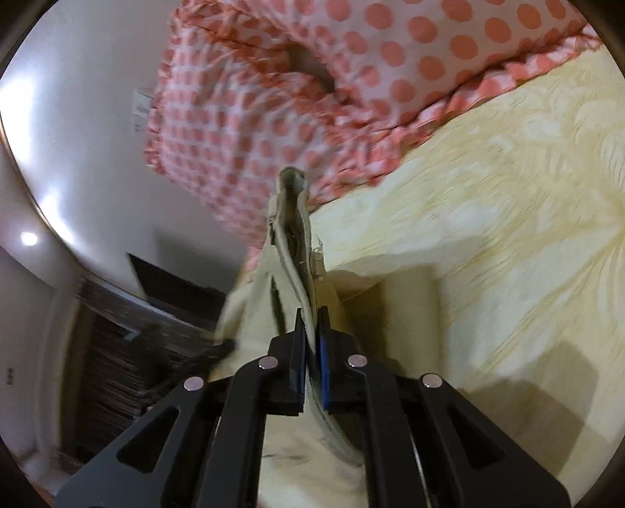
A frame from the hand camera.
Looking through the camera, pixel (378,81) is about 20.4 centimeters away.
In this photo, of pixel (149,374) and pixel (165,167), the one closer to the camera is pixel (149,374).
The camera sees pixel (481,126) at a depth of 14.5 centimeters.
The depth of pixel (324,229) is 34.1 centimeters.
